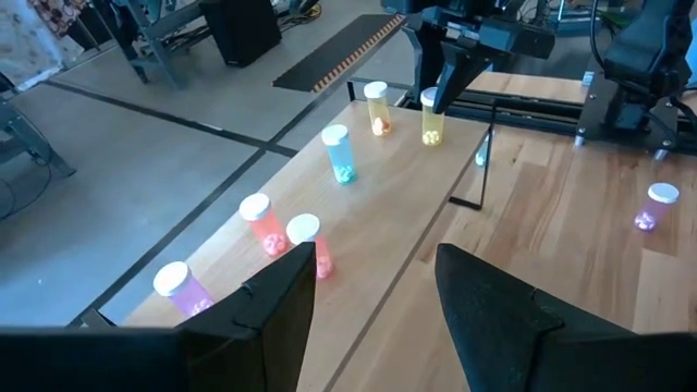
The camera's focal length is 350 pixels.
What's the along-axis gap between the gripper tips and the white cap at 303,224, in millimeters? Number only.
153
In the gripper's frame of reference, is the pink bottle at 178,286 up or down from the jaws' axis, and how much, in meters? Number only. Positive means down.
0.092
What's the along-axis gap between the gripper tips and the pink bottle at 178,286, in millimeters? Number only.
120
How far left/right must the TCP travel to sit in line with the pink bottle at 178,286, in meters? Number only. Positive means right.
-0.136
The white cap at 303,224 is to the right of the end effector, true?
no
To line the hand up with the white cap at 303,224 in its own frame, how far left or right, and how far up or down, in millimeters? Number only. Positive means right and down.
[-47, 57]
